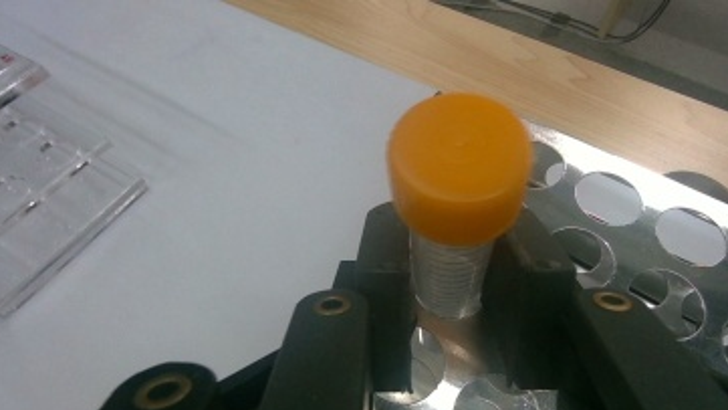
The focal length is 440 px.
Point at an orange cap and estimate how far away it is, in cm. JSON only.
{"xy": [458, 156], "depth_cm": 5.4}
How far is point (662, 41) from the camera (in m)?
1.35
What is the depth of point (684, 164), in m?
0.25
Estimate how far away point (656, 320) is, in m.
0.07
